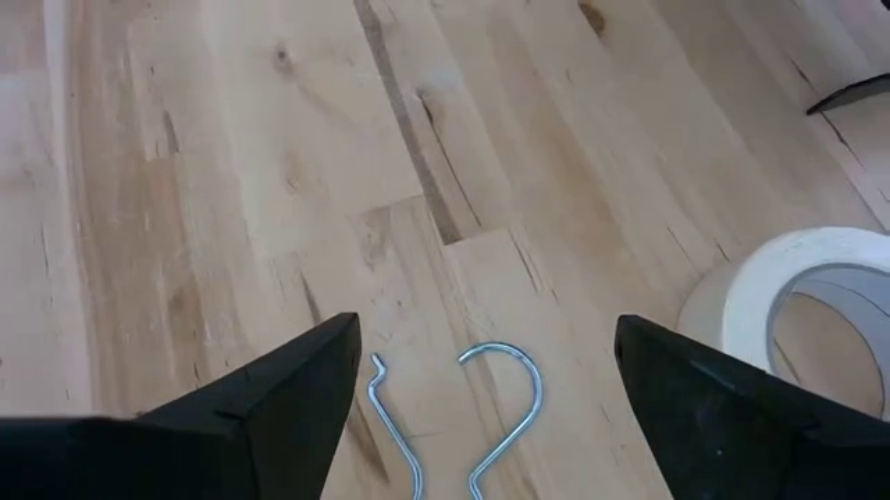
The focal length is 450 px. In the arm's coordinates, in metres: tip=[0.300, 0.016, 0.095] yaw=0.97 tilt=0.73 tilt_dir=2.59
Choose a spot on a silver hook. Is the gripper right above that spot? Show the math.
Silver hook: pixel (492, 346)
Where the gripper would land: (478, 373)
Error right in the picture ≈ 0.007 m
Error up in the picture ≈ 0.012 m
Picture right, in the arm's axes = (cos(yaw), sin(yaw)) = (cos(0.97), sin(0.97)) = (0.565, 0.825)
Picture up, in the arm's axes = (-sin(yaw), cos(yaw)) = (-0.825, 0.565)
Move = error right × picture right + error up × picture up = 0.007 × (0.565, 0.825) + 0.012 × (-0.825, 0.565) = (-0.006, 0.013) m
Target = tip + move = (0.300, 0.016) + (-0.006, 0.013) = (0.294, 0.029) m
Length of the move = √((-0.006)² + 0.013²) = 0.014 m
Lined up (within 0.02 m)? 0.014 < 0.02, so yes
